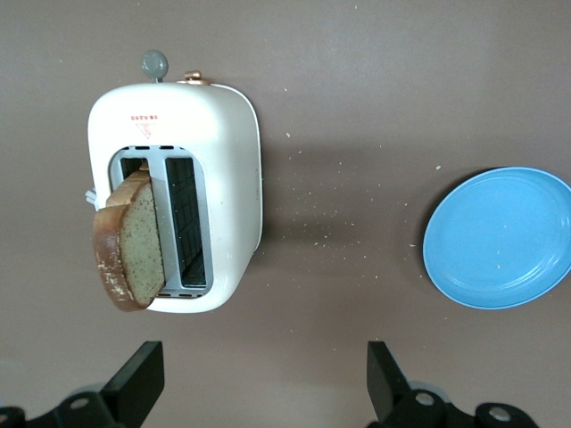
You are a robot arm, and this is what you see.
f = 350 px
Question: Next: overall length of the slice. [centimetres]
Answer: 10.2 cm

Question: please estimate depth for the blue plate
[centimetres]
Answer: 46.6 cm

